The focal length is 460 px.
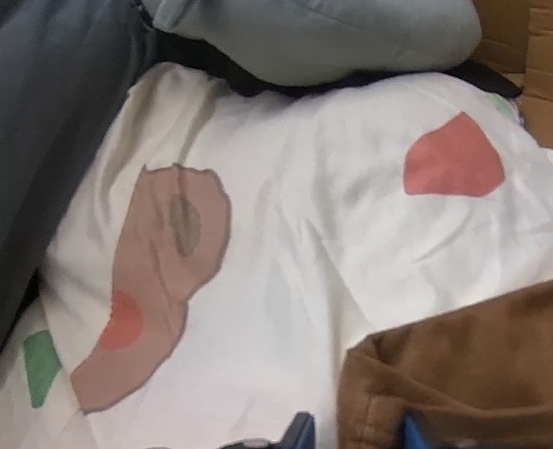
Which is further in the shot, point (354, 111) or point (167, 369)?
point (354, 111)

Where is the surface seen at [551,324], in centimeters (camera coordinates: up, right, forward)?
(-4.1, 12.0, 16.9)

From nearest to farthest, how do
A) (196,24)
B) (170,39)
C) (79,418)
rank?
(79,418), (196,24), (170,39)

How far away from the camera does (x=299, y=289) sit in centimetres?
20.8

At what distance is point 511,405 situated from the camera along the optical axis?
0.486ft

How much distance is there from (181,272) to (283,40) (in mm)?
150

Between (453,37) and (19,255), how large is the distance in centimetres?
32.4

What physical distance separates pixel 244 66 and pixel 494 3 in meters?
0.299

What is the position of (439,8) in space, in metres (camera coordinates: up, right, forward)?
(0.161, 0.107, 0.286)

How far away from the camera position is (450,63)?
30.3 cm

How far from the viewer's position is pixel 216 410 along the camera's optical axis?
0.593ft

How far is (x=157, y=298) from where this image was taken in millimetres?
238

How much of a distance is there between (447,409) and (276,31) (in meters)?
0.227

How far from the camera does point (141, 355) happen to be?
21.8 centimetres

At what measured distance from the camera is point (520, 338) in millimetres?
167

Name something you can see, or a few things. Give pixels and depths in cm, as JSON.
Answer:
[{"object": "white patterned bed sheet", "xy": [299, 226], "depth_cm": 22.6}, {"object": "grey curved pillow", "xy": [299, 7], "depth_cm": 25.0}]

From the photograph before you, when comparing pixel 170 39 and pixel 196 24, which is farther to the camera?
pixel 170 39

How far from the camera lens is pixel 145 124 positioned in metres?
0.298
